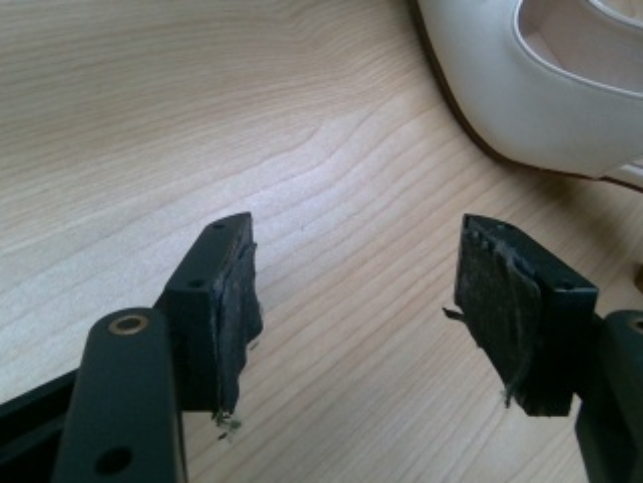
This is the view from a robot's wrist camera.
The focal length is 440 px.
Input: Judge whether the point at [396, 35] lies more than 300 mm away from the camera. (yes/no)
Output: no
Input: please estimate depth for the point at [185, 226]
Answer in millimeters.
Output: 132 mm or so.
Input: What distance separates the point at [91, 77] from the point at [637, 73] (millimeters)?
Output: My estimate is 219 mm.
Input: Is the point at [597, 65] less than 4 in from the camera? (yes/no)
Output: no
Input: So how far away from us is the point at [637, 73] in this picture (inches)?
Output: Its depth is about 7.5 in.
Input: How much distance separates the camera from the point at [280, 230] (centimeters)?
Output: 14.3 cm.
